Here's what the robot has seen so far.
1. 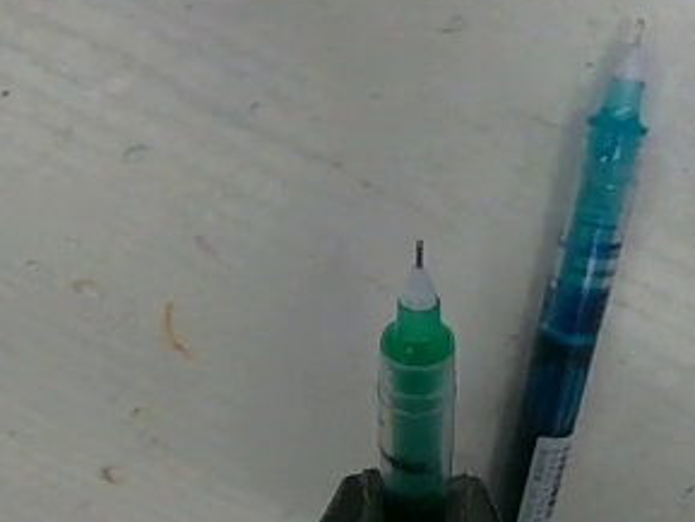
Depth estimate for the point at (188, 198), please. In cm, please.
roughly 15.2 centimetres
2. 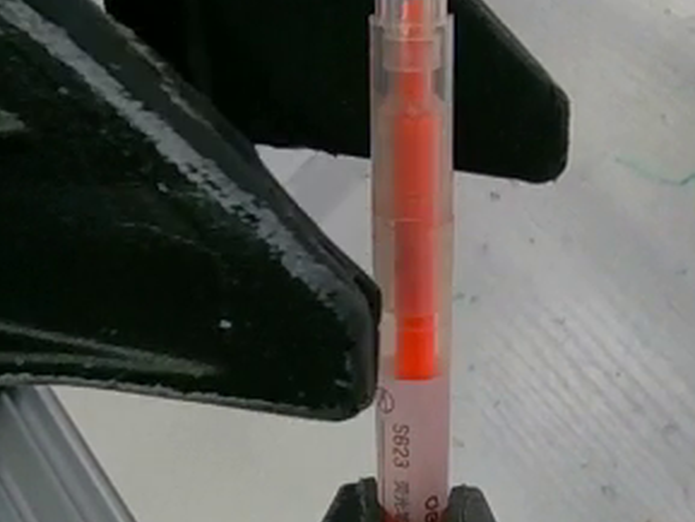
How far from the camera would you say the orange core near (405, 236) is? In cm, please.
roughly 11.5 centimetres
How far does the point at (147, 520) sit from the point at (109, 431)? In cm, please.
roughly 4.1 centimetres
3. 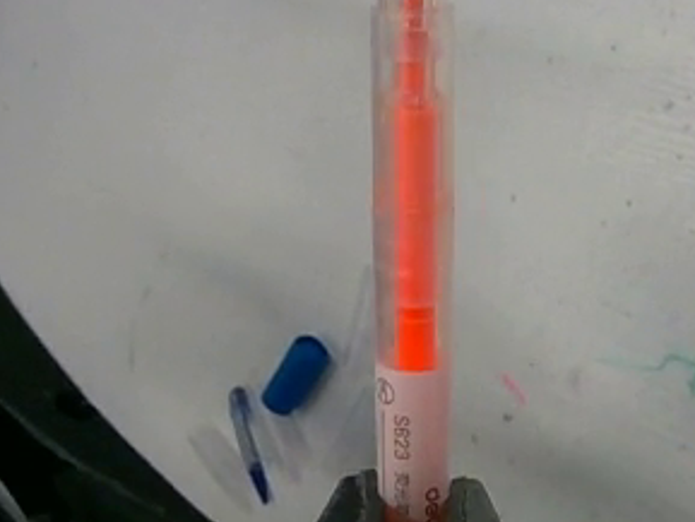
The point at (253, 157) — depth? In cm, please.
roughly 42.6 centimetres
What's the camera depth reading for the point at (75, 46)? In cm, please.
roughly 55.7 centimetres
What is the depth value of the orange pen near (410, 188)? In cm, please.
roughly 11.5 centimetres
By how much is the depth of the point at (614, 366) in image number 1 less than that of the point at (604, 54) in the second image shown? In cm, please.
12.0 centimetres
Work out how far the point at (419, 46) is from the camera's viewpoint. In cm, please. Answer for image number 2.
roughly 11.7 centimetres
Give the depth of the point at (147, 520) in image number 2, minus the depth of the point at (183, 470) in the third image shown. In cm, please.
-7.4 centimetres
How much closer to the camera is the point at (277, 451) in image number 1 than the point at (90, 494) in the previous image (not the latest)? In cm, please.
21.5 centimetres
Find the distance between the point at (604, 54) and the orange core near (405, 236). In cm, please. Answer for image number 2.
roughly 18.1 centimetres
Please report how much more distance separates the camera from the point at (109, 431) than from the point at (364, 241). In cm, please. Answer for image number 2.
roughly 6.6 centimetres
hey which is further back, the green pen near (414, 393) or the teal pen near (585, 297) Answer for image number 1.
the teal pen
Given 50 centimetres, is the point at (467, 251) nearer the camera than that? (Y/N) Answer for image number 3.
Y
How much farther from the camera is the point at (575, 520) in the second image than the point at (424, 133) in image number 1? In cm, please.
11.3 centimetres
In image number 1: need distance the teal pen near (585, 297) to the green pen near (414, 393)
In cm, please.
roughly 3.8 centimetres
